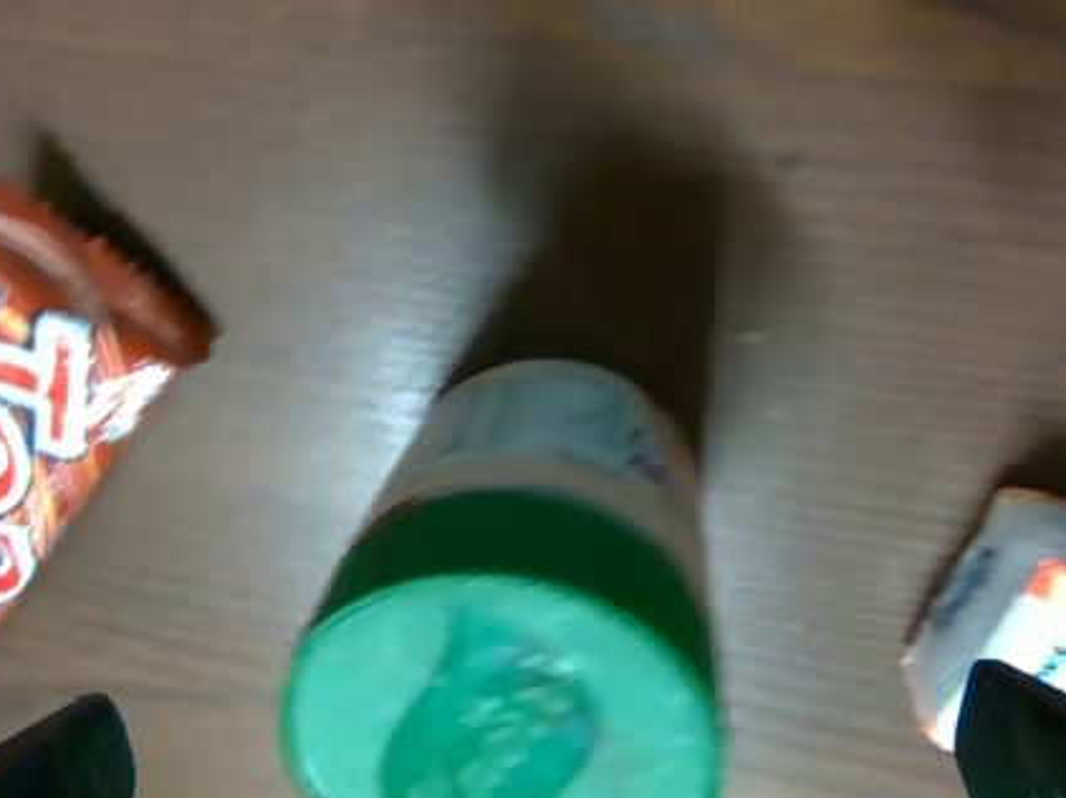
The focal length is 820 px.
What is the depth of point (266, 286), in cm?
18.0
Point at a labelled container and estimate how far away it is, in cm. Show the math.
Location: (501, 710)
Opposite edges: (306, 633), (708, 633)
Size in pixels = 708 − 306 = 402 px
Actual size ≈ 5.8 cm
Depth = focal length × actual size / size in pixels = 820 × 5.8 / 402 = 11.8 cm
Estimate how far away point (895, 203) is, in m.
0.156
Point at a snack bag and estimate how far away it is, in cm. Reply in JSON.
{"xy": [69, 342], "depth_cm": 16.9}
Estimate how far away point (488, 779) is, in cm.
12.0
